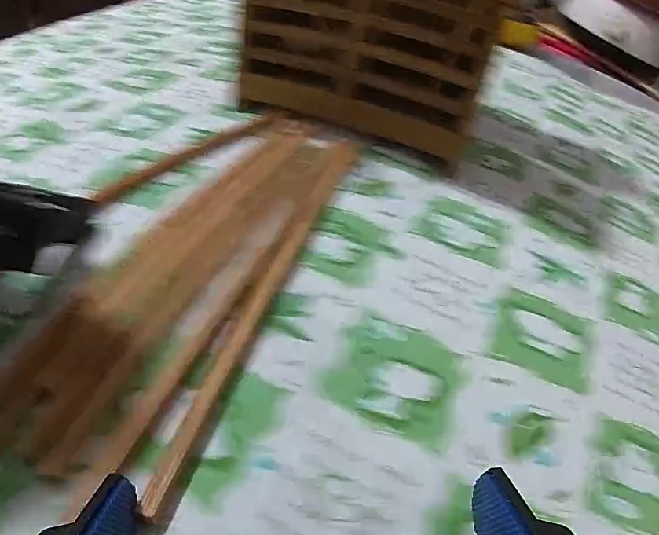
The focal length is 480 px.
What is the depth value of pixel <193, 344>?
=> 14.6 cm
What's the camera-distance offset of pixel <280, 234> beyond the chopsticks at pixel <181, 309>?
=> 3.7 cm
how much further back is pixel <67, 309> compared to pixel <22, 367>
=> 2.2 cm
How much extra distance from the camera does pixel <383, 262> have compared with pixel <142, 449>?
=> 7.4 cm
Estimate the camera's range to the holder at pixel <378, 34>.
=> 23.4 cm
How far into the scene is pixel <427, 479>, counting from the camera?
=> 12.6 cm
